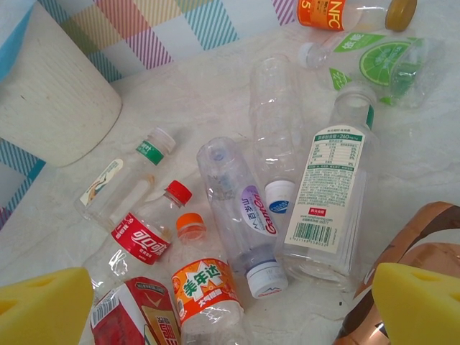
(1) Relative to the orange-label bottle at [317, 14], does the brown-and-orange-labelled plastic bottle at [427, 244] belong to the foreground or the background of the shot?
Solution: the foreground
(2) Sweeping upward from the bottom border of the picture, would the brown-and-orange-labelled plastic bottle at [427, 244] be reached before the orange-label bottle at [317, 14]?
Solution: yes
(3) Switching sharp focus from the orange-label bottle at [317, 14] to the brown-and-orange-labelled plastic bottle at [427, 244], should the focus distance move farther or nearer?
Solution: nearer
